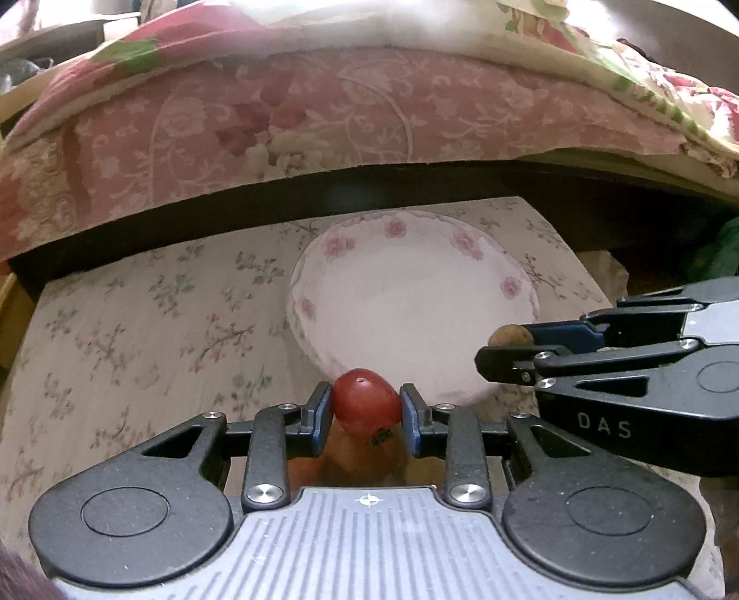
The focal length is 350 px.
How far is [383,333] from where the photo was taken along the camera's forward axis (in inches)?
9.86

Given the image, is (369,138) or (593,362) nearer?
(593,362)

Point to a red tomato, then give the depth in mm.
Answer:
(366, 406), 132 mm

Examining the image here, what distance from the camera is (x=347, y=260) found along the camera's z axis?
0.284 m

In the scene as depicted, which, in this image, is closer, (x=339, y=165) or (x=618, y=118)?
(x=339, y=165)

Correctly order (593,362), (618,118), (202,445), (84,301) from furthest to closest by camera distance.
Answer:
(618,118) > (84,301) > (593,362) > (202,445)

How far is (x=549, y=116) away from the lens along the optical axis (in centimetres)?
30.8

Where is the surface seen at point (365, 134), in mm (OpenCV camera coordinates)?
(-2, -162, 287)

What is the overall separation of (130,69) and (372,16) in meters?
0.211

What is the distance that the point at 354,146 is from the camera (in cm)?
29.1

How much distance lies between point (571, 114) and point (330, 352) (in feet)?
1.264

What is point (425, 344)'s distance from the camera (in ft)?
0.811

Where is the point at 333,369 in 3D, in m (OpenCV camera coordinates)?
(-0.021, 0.035, 0.203)

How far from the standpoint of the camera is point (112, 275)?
0.912ft

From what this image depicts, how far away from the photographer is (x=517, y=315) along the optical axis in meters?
0.243

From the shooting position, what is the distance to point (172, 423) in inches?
7.88

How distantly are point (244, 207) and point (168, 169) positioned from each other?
8.5cm

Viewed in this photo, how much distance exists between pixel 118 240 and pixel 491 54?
43.0 cm
